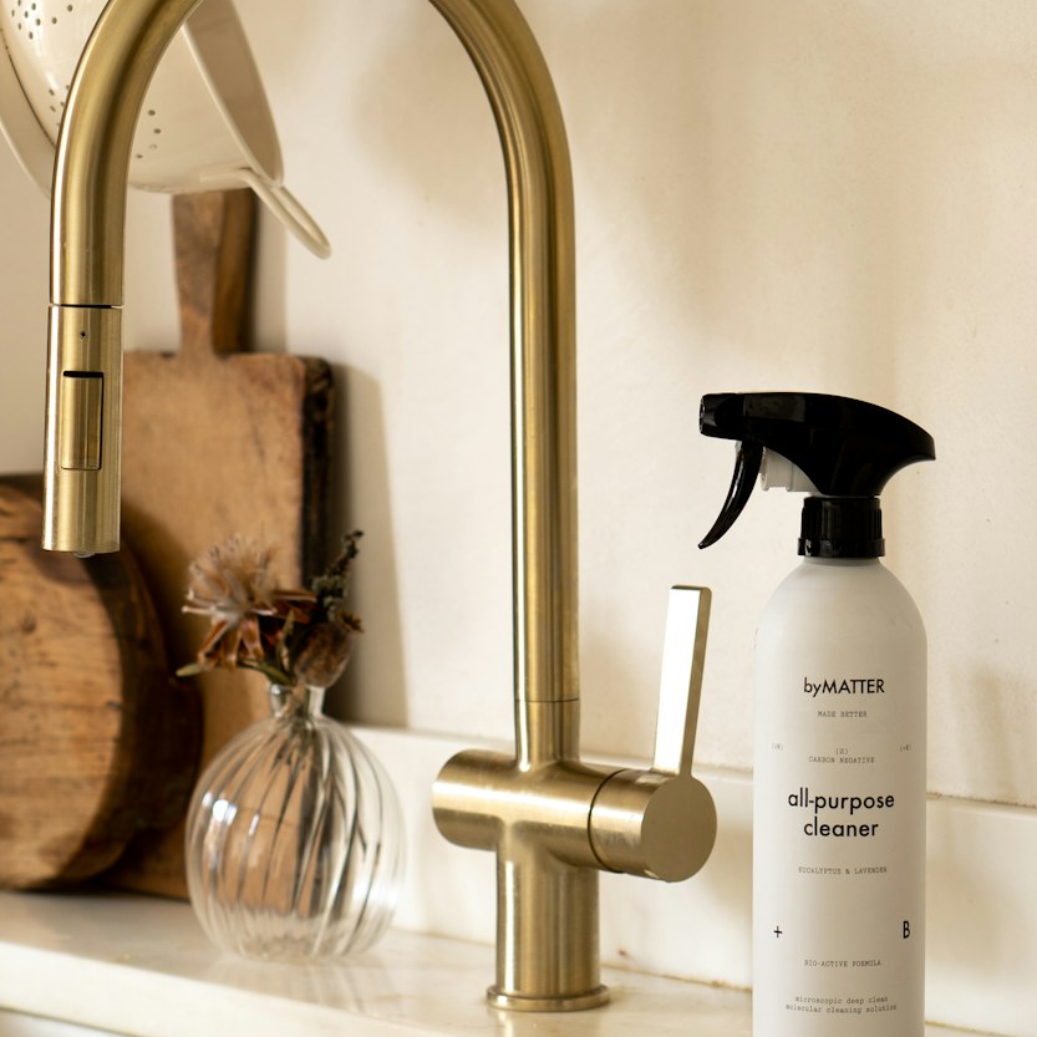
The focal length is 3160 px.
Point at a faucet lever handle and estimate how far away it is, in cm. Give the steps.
Pixel: (666, 787)
Edge pixels: (644, 873), (696, 585)
Apparent size = √((696 − 644)² + (873 − 585)²) = 293 px
True size ≈ 11.6 cm
Depth = focal length × true size ÷ apparent size = 3160 × 11.6 ÷ 293 = 125.1 cm
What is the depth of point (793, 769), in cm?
114.8
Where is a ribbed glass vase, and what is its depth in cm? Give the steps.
Pixel: (295, 838)
Edge pixels: (294, 959), (295, 689)
Apparent size = √((295 − 294)² + (959 − 689)²) = 270 px
True size ≈ 11.7 cm
Depth = focal length × true size ÷ apparent size = 3160 × 11.7 ÷ 270 = 136.9 cm
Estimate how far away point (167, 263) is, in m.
1.52
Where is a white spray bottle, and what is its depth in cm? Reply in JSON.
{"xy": [834, 750], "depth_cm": 114.4}
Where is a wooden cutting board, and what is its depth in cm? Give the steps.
Pixel: (217, 469)
Edge pixels: (183, 895), (234, 189)
Apparent size = √((234 − 183)² + (895 − 189)²) = 708 px
True size ≈ 33.1 cm
Depth = focal length × true size ÷ apparent size = 3160 × 33.1 ÷ 708 = 147.7 cm
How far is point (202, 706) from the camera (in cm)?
149.9
